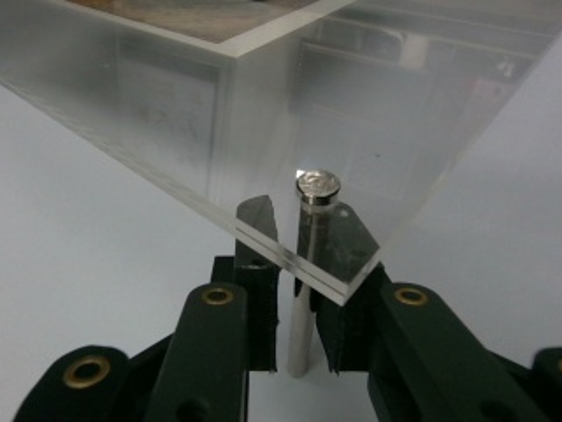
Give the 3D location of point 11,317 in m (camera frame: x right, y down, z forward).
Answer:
(-0.101, 0.040, 0.136)

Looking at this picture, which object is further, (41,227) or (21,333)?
(41,227)

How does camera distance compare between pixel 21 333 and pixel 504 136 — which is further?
pixel 504 136

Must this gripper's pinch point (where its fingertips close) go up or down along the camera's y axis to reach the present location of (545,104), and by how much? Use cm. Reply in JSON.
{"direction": "up", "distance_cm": 4.9}

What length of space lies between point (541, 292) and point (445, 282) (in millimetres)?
26

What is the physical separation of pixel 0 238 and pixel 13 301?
3.7cm

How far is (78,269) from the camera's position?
14.5cm

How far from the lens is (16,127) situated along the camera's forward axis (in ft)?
0.687

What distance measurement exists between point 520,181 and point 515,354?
0.206 feet

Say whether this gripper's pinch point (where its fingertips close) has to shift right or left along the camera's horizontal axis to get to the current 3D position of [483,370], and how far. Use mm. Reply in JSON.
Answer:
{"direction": "right", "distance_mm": 23}

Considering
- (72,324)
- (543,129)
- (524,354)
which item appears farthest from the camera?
(543,129)

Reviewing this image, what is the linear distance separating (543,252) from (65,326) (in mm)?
162

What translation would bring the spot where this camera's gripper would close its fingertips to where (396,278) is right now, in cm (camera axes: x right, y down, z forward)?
(3.5, 1.6, 1.4)

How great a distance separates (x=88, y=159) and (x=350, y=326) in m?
0.162

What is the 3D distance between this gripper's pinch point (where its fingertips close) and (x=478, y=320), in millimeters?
62

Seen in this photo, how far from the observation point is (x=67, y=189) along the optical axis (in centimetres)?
17.3

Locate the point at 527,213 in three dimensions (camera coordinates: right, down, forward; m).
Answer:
(0.083, 0.001, 0.133)

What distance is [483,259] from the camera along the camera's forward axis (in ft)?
0.414

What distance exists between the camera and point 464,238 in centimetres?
13.1

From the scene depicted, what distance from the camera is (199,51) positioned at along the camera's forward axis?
0.218 m

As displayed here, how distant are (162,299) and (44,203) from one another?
8.4 cm

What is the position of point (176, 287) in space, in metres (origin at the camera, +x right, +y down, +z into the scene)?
(-0.038, 0.028, 0.135)

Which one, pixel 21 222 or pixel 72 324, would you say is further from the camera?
pixel 21 222

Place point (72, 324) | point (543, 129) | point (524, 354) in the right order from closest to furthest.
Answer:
1. point (524, 354)
2. point (72, 324)
3. point (543, 129)

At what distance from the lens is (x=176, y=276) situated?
0.138 meters

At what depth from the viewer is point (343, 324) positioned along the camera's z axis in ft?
0.238

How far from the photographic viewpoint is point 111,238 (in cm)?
15.2
